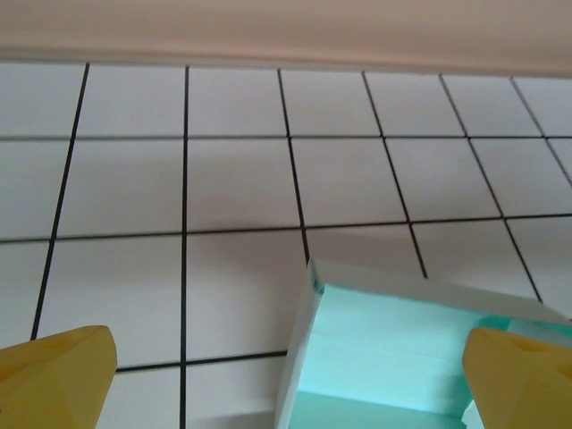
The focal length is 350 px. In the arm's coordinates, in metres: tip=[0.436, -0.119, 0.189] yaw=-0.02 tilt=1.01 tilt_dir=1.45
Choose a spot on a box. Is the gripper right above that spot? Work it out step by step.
Box: at (411, 349)
Going straight down, the gripper lands at: (248, 394)
Offset right in the image ≈ 0.105 m
Offset up in the image ≈ 0.026 m
Image right, in the arm's axes = (cos(yaw), sin(yaw)) = (cos(-0.02), sin(-0.02)) = (1.000, -0.020)
Image up, in the arm's axes = (-sin(yaw), cos(yaw)) = (0.020, 1.000)
Move = offset right × image right + offset up × image up = 0.105 × (1.000, -0.020) + 0.026 × (0.020, 1.000) = (0.106, 0.024) m
New position = tip + move = (0.436, -0.119) + (0.106, 0.024) = (0.542, -0.095) m
Distance to move = √(0.106² + 0.024²) = 0.109 m
Lined up (within 0.02 m)? 0.109 ≥ 0.02, so no
